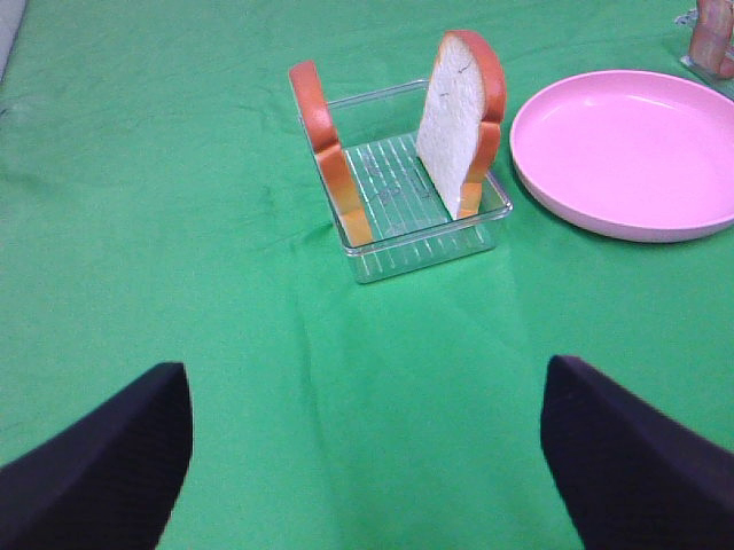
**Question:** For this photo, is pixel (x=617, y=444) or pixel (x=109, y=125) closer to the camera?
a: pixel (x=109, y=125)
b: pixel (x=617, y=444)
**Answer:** b

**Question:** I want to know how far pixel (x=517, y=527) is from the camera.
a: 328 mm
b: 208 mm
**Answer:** a

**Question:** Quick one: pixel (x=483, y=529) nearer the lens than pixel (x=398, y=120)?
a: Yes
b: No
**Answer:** a

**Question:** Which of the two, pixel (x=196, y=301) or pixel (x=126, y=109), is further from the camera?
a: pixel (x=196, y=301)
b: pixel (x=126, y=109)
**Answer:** b

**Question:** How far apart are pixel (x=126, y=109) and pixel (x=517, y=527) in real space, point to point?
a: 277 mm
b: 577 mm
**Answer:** b

